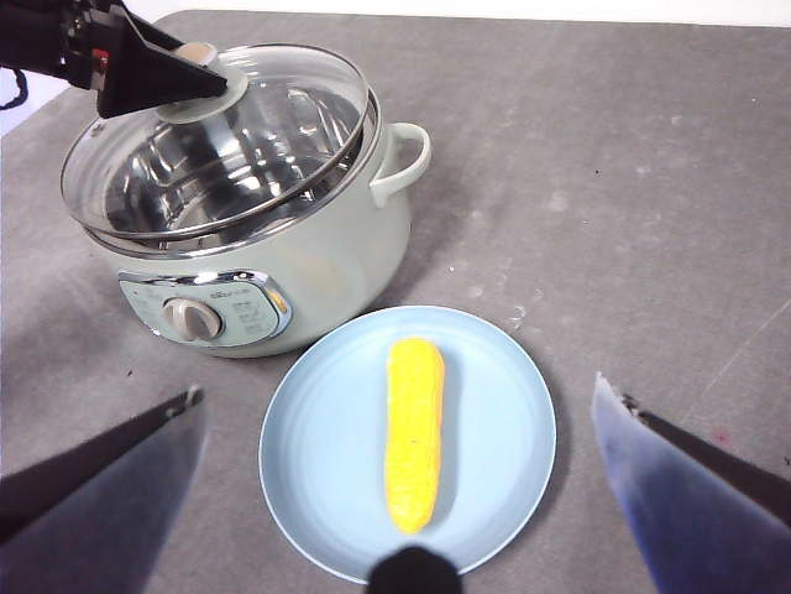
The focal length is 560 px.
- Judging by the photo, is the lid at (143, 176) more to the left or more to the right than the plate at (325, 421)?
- left
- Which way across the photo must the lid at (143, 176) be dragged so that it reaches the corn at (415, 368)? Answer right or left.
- right
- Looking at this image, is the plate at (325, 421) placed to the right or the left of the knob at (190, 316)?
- right
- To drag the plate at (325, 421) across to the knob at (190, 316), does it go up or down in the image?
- up
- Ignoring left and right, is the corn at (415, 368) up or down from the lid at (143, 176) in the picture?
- down
